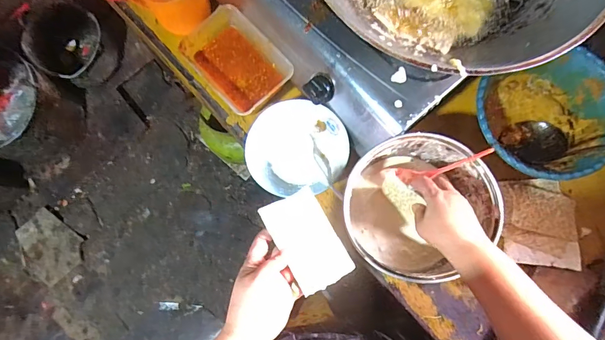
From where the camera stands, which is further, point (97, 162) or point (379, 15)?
point (97, 162)

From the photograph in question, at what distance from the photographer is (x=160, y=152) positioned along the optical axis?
1353 mm

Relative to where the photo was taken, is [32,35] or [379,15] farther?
[32,35]

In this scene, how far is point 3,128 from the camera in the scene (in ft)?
3.62

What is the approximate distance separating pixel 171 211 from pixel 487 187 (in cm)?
105.8

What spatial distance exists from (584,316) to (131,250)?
1.23 metres

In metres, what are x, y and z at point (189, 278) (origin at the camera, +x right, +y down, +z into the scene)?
(-0.385, 0.370, 1.258)

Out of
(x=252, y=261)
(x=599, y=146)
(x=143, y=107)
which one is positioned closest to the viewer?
(x=252, y=261)

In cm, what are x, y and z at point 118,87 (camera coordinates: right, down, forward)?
(-67.9, -30.3, 137.9)

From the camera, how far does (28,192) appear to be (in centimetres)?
127.4

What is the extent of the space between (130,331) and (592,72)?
53.77 inches

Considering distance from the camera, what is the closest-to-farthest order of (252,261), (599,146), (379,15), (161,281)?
(252,261) < (379,15) < (599,146) < (161,281)

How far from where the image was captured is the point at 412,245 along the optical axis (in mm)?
608

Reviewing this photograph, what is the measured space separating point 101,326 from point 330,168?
41.65 inches

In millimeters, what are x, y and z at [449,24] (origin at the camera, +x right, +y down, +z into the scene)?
(195, -192, 518)

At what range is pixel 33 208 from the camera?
128.9cm

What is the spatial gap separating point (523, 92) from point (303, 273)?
0.49 metres

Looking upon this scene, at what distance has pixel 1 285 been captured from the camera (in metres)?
1.24

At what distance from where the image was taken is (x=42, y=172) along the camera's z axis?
127.5cm

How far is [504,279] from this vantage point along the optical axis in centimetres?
39.8

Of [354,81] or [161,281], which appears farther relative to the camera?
[161,281]

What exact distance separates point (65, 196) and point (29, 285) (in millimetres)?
319

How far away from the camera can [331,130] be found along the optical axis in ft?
2.02
